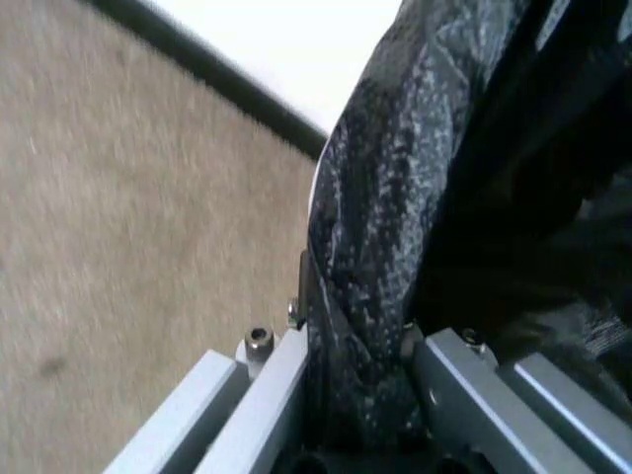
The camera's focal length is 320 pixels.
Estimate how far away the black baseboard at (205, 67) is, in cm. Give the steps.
True size ≈ 4.0 cm
Edge pixels: (198, 79), (214, 55)
Size in pixels = √((214 − 198)² + (79 − 55)²) = 29 px
Depth = focal length × true size ÷ size in pixels = 320 × 4.0 ÷ 29 = 44.1 cm
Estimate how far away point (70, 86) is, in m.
0.359
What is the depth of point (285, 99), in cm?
45.9
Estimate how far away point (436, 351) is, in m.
0.083
